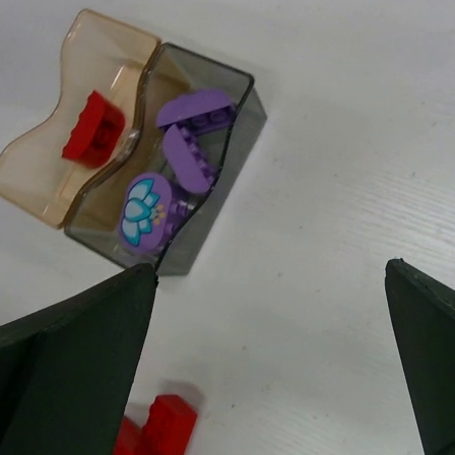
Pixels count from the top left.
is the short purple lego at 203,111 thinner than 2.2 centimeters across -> No
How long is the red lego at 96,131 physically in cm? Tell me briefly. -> 5.7 centimeters end to end.
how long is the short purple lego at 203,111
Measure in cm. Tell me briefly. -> Estimated 6.3 centimeters.
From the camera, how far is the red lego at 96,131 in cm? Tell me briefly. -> Looks like 33.4 centimeters.
